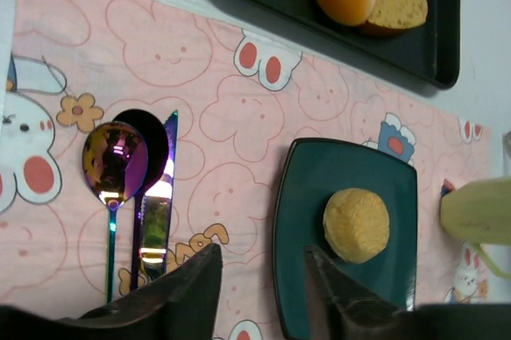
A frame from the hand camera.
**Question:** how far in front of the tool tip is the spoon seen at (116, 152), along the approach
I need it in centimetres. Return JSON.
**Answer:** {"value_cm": 7.6}

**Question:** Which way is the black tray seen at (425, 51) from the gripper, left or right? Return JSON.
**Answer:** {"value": "right"}

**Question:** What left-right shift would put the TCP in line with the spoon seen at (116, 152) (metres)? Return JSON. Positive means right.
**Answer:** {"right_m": -0.090}

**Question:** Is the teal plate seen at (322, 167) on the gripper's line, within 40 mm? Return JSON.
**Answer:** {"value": false}

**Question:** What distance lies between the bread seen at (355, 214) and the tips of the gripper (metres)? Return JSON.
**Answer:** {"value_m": 0.158}

